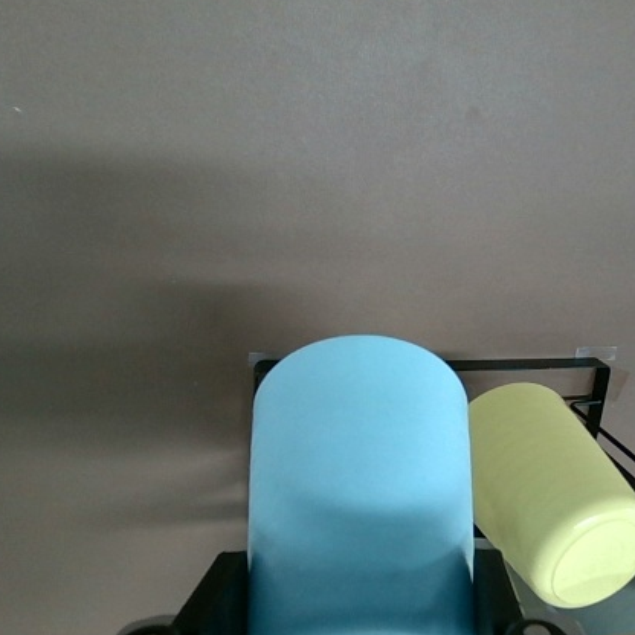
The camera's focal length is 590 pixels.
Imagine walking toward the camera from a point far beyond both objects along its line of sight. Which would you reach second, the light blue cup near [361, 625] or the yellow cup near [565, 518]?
the light blue cup

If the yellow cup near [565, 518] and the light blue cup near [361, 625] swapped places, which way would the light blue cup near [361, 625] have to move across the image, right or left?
right

